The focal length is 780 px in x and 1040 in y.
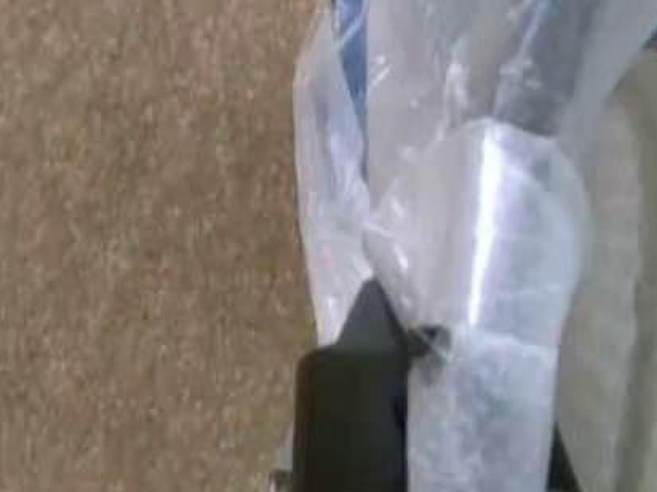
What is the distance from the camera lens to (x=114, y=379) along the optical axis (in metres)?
0.312

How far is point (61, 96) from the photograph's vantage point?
1.091 feet

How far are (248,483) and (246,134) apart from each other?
4.52 inches

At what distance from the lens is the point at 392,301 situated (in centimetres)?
12.1

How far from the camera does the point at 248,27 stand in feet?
1.191

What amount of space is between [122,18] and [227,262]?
9.4 cm

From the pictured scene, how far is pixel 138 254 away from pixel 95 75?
0.062 metres

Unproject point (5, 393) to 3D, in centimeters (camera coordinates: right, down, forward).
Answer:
(-12.7, 4.4, 30.3)

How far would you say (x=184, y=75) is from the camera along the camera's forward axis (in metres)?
0.349

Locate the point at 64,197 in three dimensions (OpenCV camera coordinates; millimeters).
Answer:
(-108, -15, 323)

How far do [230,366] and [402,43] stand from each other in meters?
0.207

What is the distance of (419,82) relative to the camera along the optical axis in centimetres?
12.9

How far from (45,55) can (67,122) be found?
0.96 inches

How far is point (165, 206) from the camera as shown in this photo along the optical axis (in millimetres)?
332

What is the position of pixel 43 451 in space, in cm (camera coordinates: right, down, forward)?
(-11.2, 6.1, 30.2)

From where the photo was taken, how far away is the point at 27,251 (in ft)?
1.032

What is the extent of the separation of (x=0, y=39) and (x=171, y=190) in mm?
85

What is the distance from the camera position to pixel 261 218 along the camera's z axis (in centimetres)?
34.2
